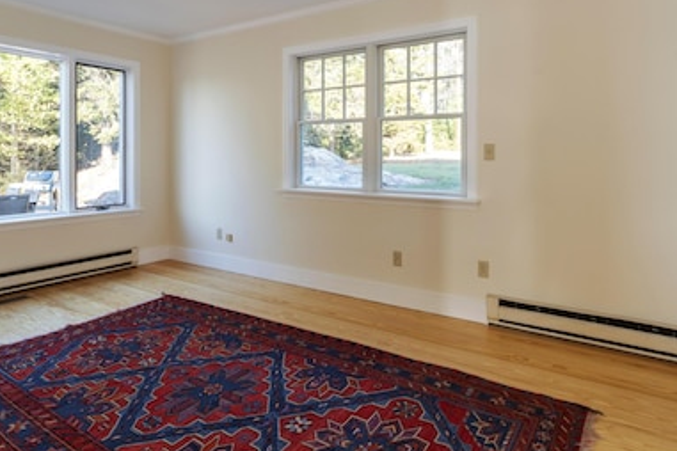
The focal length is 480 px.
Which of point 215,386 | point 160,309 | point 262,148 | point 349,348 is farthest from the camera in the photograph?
point 262,148

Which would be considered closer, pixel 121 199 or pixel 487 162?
pixel 487 162

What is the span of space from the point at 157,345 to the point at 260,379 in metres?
0.84

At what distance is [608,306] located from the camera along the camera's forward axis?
3.25 metres

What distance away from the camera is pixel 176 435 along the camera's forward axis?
2190mm

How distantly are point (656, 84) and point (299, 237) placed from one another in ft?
9.83

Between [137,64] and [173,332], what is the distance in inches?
126

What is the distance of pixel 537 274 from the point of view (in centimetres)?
346

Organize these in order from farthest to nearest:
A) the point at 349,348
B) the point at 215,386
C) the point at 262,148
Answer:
the point at 262,148, the point at 349,348, the point at 215,386

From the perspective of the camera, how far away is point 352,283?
14.2 ft

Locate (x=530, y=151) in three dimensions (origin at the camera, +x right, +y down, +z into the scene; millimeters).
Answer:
(1321, -528, 3372)

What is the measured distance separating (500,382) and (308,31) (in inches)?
129

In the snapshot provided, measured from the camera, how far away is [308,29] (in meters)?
4.30

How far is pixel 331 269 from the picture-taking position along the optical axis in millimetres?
4444

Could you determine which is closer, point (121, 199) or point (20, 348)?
point (20, 348)

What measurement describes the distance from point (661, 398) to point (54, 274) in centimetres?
469

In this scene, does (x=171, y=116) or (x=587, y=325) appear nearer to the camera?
(x=587, y=325)

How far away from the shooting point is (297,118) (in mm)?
4588

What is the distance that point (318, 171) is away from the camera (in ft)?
15.0

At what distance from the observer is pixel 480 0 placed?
3.42 metres

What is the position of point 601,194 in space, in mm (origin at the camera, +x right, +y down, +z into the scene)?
(1680, -219, 3185)

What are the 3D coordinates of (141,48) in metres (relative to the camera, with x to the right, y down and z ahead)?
(-2.20, -1.97, 5.02)

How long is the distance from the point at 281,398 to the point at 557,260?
2.06m
